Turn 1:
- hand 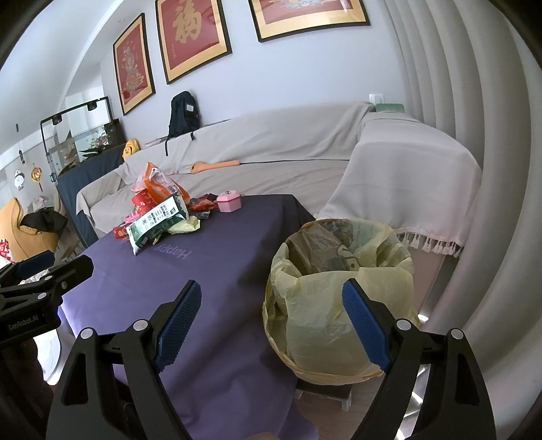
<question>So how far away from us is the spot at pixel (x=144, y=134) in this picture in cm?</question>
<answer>176.4</answer>
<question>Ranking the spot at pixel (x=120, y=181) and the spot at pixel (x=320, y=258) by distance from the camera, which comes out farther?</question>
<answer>spot at pixel (x=120, y=181)</answer>
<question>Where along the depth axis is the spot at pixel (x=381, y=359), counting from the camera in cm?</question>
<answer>6.1</answer>
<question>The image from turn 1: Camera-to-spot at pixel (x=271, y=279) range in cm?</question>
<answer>29.1</answer>
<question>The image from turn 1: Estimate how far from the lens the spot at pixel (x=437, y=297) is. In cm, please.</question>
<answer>44.0</answer>
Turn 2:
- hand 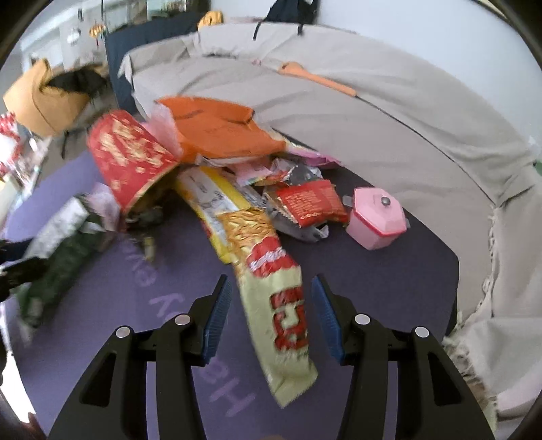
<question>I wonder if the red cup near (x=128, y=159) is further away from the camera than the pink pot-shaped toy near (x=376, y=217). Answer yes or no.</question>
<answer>No</answer>
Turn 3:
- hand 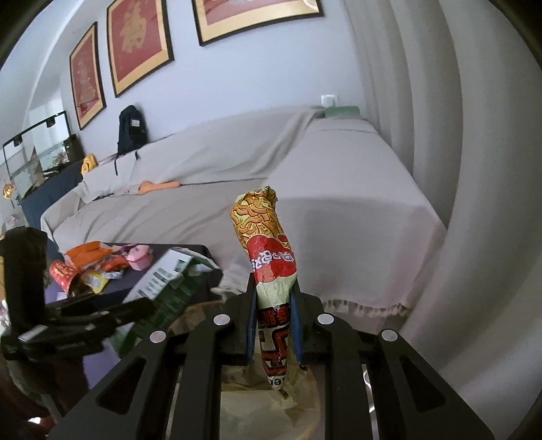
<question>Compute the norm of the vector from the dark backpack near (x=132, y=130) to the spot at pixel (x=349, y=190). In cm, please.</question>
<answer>153.0</answer>
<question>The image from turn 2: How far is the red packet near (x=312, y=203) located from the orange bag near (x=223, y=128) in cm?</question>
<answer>11.7</answer>
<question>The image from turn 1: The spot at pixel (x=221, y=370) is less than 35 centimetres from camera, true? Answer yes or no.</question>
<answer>Yes</answer>
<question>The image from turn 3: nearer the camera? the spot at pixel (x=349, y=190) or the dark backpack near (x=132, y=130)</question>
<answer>spot at pixel (x=349, y=190)</answer>
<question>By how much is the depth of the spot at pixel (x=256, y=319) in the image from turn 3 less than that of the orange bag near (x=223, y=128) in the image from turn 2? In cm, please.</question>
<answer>10.4</answer>
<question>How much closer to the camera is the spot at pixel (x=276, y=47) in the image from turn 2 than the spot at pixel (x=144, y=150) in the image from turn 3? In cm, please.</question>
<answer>28.7</answer>
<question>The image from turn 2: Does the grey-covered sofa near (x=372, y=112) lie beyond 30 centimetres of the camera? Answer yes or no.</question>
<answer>Yes</answer>
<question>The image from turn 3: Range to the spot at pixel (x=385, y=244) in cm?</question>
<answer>26.1</answer>
